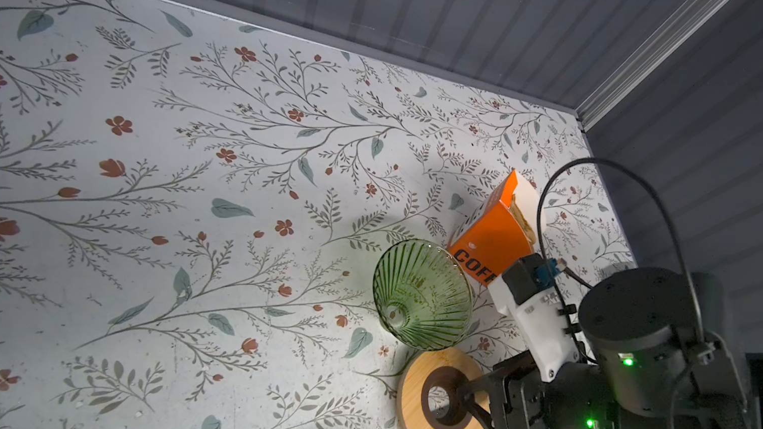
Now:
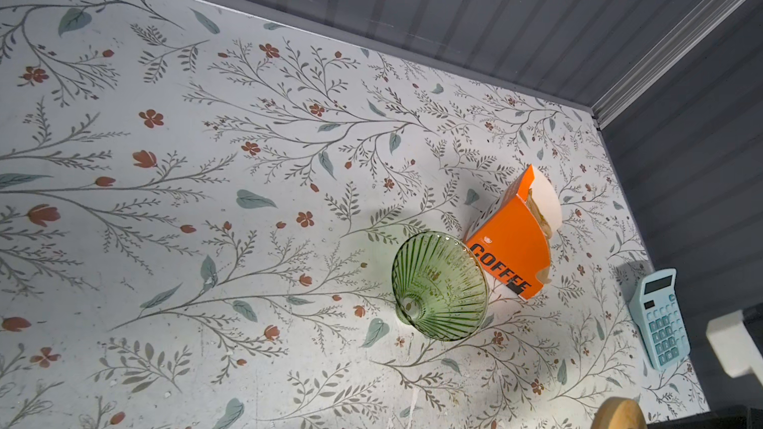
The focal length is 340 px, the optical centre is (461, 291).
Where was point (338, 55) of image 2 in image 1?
[317, 58]
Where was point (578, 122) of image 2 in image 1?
[562, 125]
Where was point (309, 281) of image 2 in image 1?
[289, 292]
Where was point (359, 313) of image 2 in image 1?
[341, 323]
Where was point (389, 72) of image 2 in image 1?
[371, 76]
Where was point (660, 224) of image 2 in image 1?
[644, 225]
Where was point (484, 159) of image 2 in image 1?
[469, 163]
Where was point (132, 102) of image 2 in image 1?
[98, 109]
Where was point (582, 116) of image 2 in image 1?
[567, 119]
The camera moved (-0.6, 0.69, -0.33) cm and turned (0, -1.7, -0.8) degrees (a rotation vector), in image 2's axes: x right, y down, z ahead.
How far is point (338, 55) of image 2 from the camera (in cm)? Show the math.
In image 1: (317, 58)
Lens distortion: small, but non-square pixels can throw off triangulation
Estimated depth ≈ 42.3 cm
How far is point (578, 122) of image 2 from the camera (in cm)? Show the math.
In image 1: (562, 125)
Lens distortion: small, but non-square pixels can throw off triangulation
Estimated depth ≈ 68.3 cm
